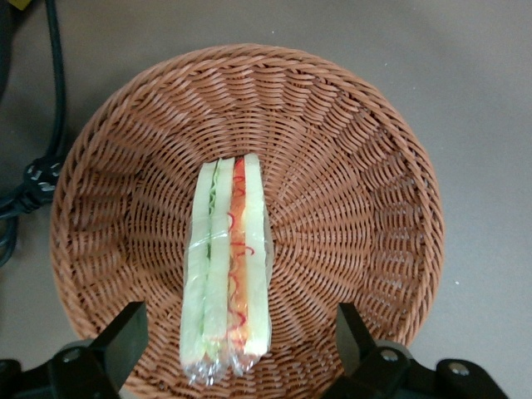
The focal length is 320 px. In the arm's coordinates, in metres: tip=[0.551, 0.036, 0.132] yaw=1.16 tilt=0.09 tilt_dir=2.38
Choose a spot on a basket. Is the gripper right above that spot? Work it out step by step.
Basket: pixel (366, 166)
Spot straight below the gripper: (245, 292)
Offset right in the picture: about 0.099 m
Offset up in the picture: about 0.074 m
Picture right, in the arm's axes = (cos(yaw), sin(yaw)) = (cos(1.16), sin(1.16)) = (0.399, 0.917)
Picture up, in the arm's axes = (-sin(yaw), cos(yaw)) = (-0.917, 0.399)
Move = offset right * picture right + offset up * picture up = 0.099 * (0.399, 0.917) + 0.074 * (-0.917, 0.399) = (-0.028, 0.120) m
Goal = tip + move = (0.551, 0.036) + (-0.028, 0.120) = (0.523, 0.156) m
Distance to move = sqrt((-0.028)^2 + 0.120^2) = 0.123 m
Lined up (within 0.02 m)? 0.123 >= 0.02, so no
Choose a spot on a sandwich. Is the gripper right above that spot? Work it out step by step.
Sandwich: pixel (226, 266)
Spot straight below the gripper: (245, 292)
Offset right in the picture: about -0.012 m
Offset up in the picture: about 0.012 m
Picture right, in the arm's axes = (cos(yaw), sin(yaw)) = (cos(1.16), sin(1.16)) = (0.399, 0.917)
Picture up, in the arm's axes = (-sin(yaw), cos(yaw)) = (-0.917, 0.399)
Move = offset right * picture right + offset up * picture up = -0.012 * (0.399, 0.917) + 0.012 * (-0.917, 0.399) = (-0.016, -0.006) m
Goal = tip + move = (0.551, 0.036) + (-0.016, -0.006) = (0.535, 0.030) m
Distance to move = sqrt((-0.016)^2 + (-0.006)^2) = 0.017 m
Lined up (within 0.02 m)? 0.017 < 0.02, so yes
